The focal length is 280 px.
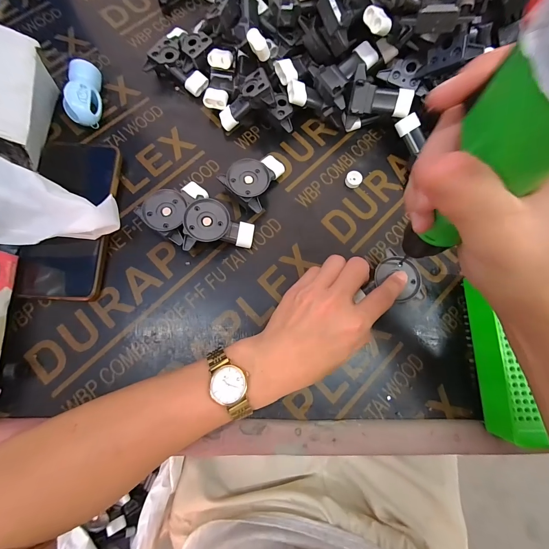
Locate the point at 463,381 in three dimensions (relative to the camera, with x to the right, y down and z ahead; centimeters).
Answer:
(18.4, 10.4, 27.1)

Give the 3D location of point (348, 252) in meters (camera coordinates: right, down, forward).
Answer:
(0.079, -0.024, 0.295)

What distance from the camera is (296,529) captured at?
0.331 metres

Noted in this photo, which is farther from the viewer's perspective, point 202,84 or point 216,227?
point 202,84

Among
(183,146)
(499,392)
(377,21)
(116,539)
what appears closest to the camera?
(499,392)

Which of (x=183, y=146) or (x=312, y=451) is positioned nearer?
(x=312, y=451)

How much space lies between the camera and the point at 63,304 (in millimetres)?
265

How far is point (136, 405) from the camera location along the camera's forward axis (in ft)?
0.668

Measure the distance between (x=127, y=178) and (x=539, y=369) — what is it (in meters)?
0.385

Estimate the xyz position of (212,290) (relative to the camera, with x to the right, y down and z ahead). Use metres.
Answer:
(-0.062, 0.016, 0.278)

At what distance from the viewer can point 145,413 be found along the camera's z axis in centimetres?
20.0

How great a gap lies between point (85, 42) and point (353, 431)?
0.531m

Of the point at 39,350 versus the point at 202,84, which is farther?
the point at 202,84

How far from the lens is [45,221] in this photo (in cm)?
24.3

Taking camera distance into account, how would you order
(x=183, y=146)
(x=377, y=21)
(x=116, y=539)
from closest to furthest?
1. (x=377, y=21)
2. (x=183, y=146)
3. (x=116, y=539)

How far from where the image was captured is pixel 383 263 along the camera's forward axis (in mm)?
265

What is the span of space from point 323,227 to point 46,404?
311mm

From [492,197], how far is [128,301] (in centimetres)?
28.3

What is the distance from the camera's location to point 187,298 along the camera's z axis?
0.898 ft

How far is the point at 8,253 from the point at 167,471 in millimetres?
339

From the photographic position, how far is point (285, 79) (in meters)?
0.305

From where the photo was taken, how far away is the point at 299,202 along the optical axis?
0.306m
